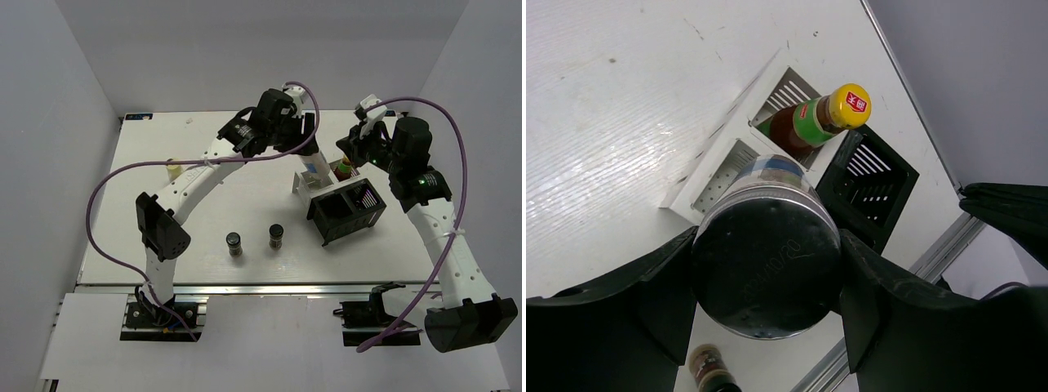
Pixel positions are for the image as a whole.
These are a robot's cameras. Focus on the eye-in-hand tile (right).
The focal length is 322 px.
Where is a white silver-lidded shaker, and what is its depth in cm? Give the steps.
Position in the image: (766, 265)
Endpoints: (694, 294), (829, 215)
Apparent span = √((829 - 694)² + (294 - 215)²) = 156 px
True span ≈ 5.8 cm
Distance = focal length × true span / apparent span = 322 × 5.8 / 156 = 12.0 cm
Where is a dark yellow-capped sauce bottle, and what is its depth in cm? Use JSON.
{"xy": [815, 122], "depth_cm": 26.4}
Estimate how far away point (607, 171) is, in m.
0.361
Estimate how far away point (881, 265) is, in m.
0.097
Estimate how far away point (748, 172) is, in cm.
16.4
